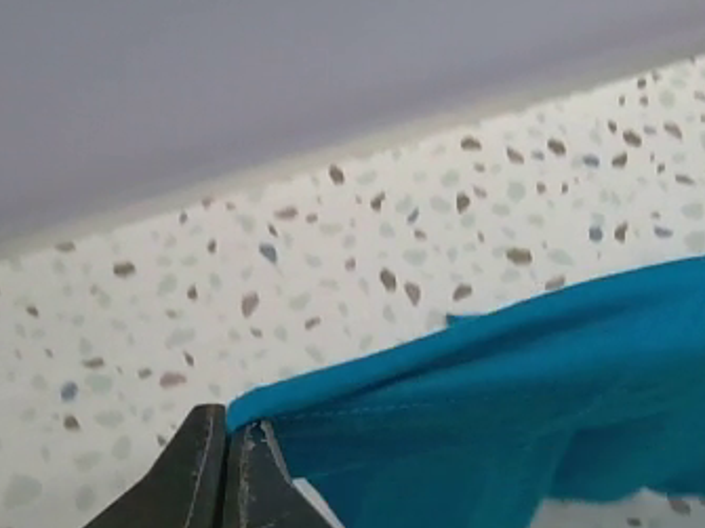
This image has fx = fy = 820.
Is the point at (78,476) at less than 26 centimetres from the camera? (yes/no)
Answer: No
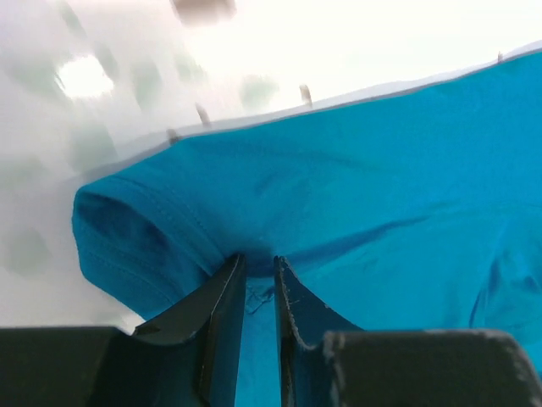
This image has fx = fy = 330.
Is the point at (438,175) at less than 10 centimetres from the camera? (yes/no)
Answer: No
